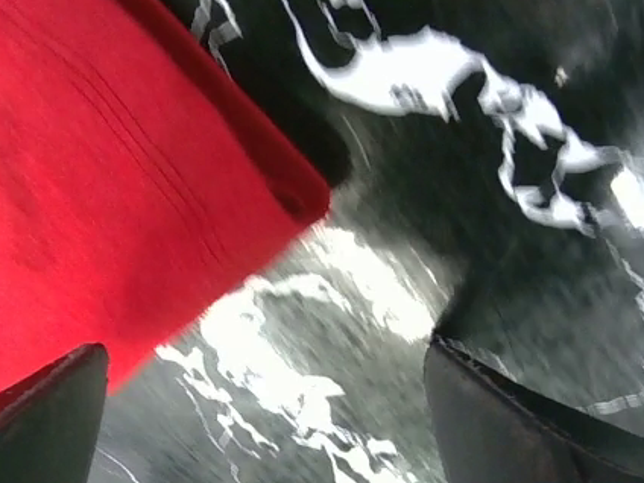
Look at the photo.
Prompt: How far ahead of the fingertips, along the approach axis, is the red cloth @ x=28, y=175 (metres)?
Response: 0.038m

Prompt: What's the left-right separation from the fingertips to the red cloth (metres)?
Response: 0.061m left

